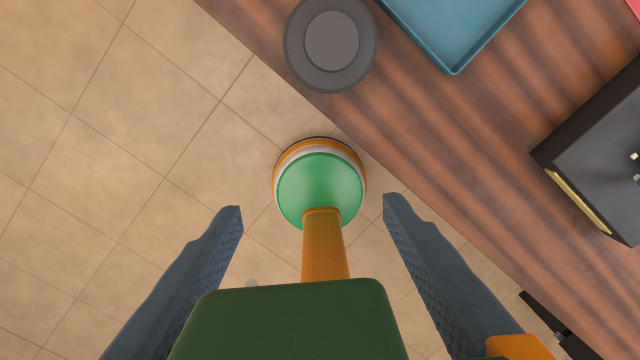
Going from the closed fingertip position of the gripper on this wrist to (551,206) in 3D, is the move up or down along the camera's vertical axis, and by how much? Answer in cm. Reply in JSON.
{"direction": "down", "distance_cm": 2.5}

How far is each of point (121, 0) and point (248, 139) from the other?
688 millimetres

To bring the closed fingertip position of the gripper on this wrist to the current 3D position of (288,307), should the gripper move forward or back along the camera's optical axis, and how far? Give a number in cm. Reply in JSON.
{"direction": "back", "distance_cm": 12.4}

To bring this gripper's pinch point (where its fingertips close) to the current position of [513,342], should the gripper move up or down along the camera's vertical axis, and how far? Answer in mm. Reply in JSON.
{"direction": "down", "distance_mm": 20}

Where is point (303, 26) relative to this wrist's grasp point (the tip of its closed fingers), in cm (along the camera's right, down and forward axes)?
(-1.4, -18.6, 14.9)

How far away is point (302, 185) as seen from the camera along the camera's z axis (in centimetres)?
115.0

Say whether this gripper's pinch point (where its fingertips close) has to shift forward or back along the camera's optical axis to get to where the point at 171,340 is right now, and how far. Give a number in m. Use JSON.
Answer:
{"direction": "back", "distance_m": 0.083}

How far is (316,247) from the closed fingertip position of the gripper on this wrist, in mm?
771

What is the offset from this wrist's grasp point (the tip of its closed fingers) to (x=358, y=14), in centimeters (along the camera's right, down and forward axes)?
(4.7, -20.0, 15.0)

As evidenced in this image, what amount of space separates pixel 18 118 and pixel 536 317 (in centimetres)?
277.0

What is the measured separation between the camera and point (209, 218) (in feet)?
4.630

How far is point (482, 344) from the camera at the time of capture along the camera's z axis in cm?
7.1

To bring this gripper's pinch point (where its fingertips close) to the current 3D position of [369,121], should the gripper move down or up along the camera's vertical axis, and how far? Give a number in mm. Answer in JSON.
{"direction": "up", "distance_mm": 104}

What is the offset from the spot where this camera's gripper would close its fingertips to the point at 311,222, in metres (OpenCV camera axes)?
(-0.027, 0.139, 0.910)

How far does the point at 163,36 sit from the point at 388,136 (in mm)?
1126

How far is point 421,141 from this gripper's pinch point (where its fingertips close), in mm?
322

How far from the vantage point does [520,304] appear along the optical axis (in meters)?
1.631

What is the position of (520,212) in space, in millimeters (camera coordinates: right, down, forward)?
(333, 54, 481)

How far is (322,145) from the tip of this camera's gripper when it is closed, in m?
1.014

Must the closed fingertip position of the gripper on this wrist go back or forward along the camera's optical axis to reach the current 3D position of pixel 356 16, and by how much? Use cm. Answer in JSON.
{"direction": "forward", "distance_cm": 14.9}
